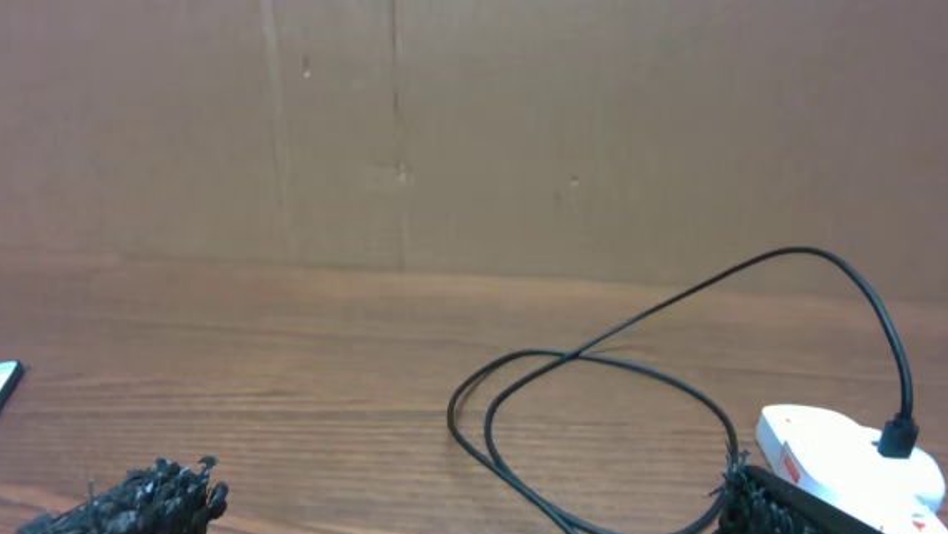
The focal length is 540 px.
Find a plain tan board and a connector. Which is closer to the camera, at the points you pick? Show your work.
Plain tan board: at (336, 123), depth: about 58.9 cm
Connector: at (898, 431), depth: about 28.5 cm
Depths: 28.5 < 58.9
Closer to the camera: connector
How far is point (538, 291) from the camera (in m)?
0.598
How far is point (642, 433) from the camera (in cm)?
38.7
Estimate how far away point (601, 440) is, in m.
0.380
